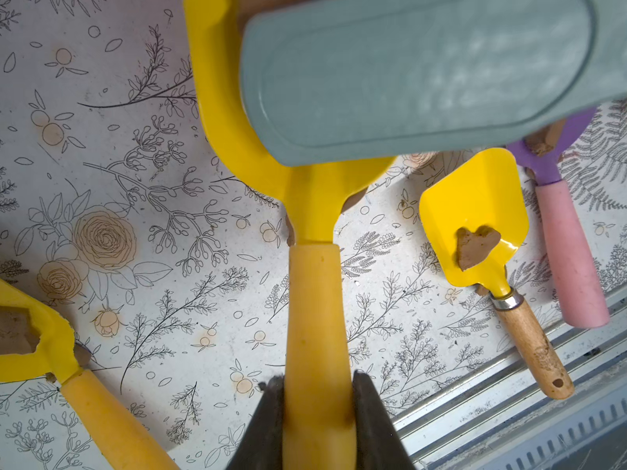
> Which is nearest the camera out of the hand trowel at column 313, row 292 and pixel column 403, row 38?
Pixel column 403, row 38
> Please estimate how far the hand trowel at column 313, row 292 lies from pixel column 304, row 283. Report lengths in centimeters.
0.4 cm
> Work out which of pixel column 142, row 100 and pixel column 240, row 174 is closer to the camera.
Pixel column 240, row 174
